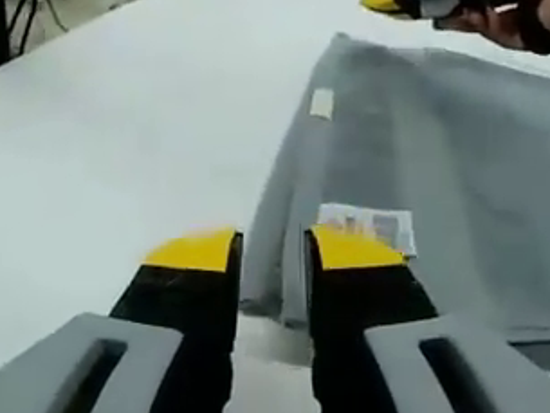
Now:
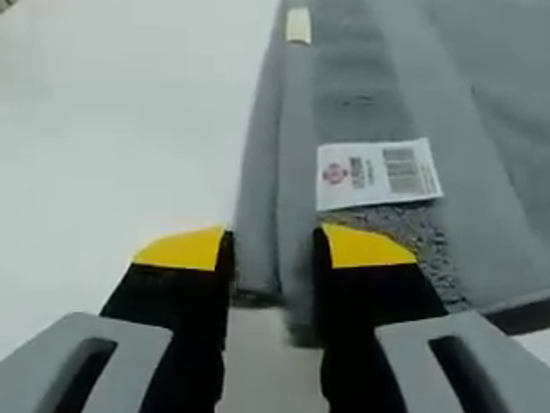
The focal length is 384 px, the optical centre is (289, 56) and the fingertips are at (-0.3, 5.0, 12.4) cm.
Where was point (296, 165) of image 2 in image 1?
[302, 217]
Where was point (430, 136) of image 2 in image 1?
[414, 209]
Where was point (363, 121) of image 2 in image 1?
[362, 190]
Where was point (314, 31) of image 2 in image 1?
[335, 110]
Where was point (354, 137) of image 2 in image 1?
[352, 202]
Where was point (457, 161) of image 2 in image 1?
[433, 231]
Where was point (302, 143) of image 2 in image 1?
[309, 200]
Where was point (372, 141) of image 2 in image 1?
[366, 207]
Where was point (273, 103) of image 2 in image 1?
[290, 166]
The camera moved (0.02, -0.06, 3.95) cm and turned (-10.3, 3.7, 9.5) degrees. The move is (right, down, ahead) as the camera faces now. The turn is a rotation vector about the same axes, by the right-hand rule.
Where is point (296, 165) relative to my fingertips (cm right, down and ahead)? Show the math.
Same point in image 1: (302, 217)
Lens distortion: too large to triangulate
Estimated depth ≈ 15.0 cm
Right of the camera = (x - centre x) * depth / focal length = (296 - 289) * 15.0 / 384 = 0.3 cm
Down from the camera = (y - centre y) * depth / focal length = (165 - 56) * 15.0 / 384 = 4.3 cm
Offset = (right, down, depth) - fingertips = (0.3, 4.3, 15.0) - (-0.3, 5.0, 12.4) = (0.6, -0.7, 2.6) cm
Between the fingers? no
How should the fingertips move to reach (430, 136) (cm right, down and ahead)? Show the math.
Same point in image 1: (414, 209)
Lens distortion: too large to triangulate
Estimated depth ≈ 16.5 cm
Right of the camera ≈ 6.5 cm
Down from the camera ≈ 3.7 cm
Offset = (right, down, depth) - fingertips = (6.5, 3.7, 16.5) - (-0.3, 5.0, 12.4) = (6.8, -1.3, 4.1) cm
Between the fingers? no
